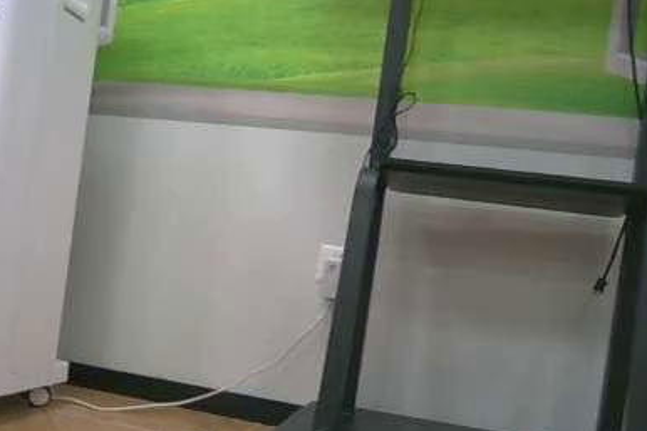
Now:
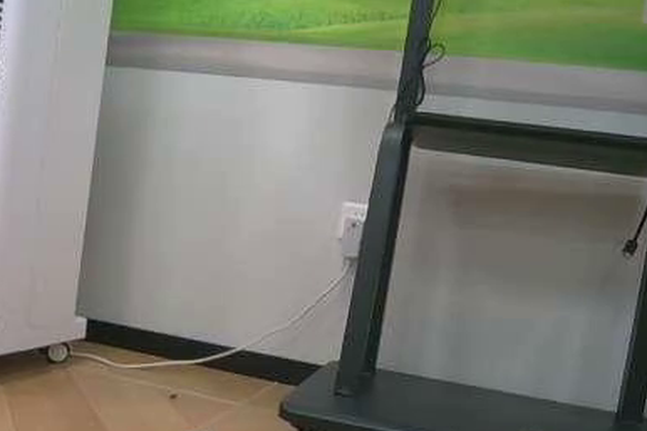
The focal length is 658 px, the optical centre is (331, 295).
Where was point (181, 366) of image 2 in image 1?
[163, 408]
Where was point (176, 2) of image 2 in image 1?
[158, 53]
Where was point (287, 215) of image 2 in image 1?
[267, 258]
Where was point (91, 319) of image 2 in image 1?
[73, 362]
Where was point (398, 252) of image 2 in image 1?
[376, 293]
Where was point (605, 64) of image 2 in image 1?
[571, 110]
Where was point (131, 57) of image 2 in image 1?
[114, 106]
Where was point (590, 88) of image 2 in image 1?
[558, 132]
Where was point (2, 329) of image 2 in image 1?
out of view
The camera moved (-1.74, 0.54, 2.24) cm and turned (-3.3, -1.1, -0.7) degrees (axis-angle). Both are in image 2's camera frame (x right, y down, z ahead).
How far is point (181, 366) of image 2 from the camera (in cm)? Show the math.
In image 1: (163, 408)
Lens distortion: small
Corrected for the turn = (163, 408) rotated by (3.3, 1.1, 0.7) degrees = (177, 367)
Parallax in x = 177 - 181 = -4 px, too small to triangulate
Estimated depth ≈ 152.0 cm
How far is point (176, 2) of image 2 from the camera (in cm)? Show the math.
In image 1: (158, 53)
Lens distortion: small
Corrected for the turn = (158, 53) rotated by (3.3, 1.1, 0.7) degrees = (171, 8)
Parallax in y = 8 - 2 = 6 px, too small to triangulate
Estimated depth ≈ 153.2 cm
